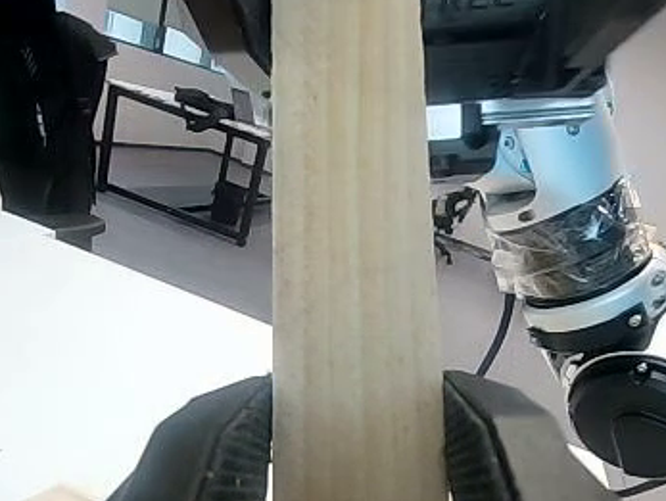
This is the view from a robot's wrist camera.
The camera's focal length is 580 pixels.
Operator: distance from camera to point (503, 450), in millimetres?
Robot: 66 mm
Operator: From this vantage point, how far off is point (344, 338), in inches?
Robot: 4 in
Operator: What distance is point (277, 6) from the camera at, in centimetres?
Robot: 12 cm
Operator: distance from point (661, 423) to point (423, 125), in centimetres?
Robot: 26 cm
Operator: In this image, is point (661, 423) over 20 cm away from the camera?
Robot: Yep
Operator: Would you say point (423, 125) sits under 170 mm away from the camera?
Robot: Yep
